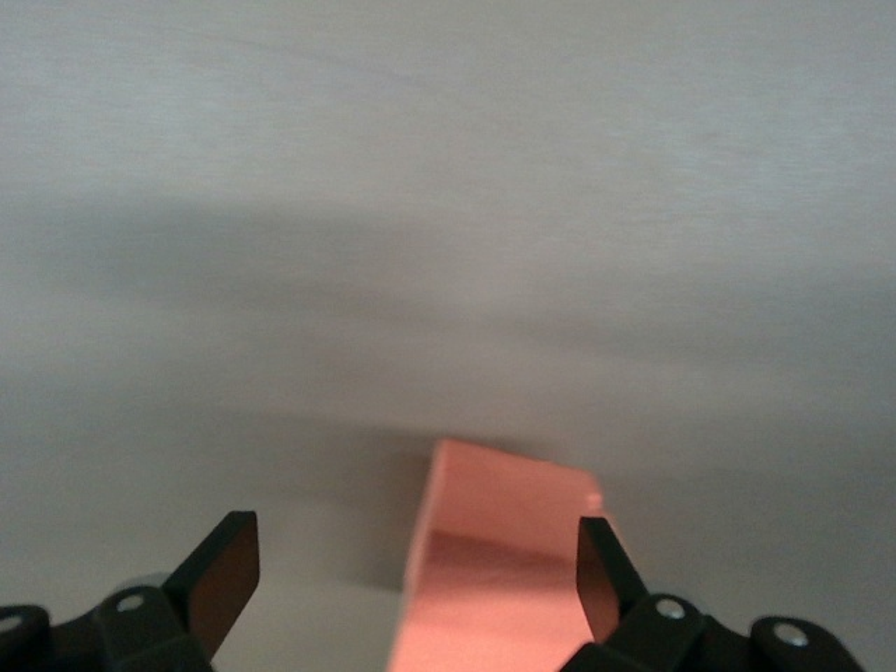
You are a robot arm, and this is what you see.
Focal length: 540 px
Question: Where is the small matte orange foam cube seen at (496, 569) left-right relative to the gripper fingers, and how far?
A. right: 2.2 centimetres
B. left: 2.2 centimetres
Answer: A

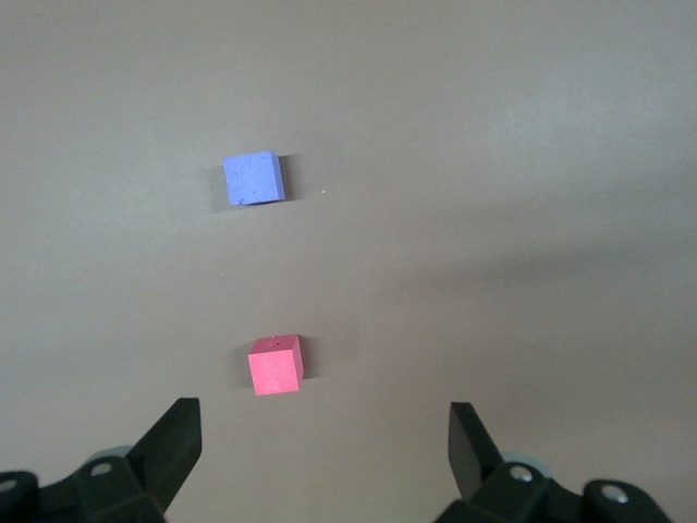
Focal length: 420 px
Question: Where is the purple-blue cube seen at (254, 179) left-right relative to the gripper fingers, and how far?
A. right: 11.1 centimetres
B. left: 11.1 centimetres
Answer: B

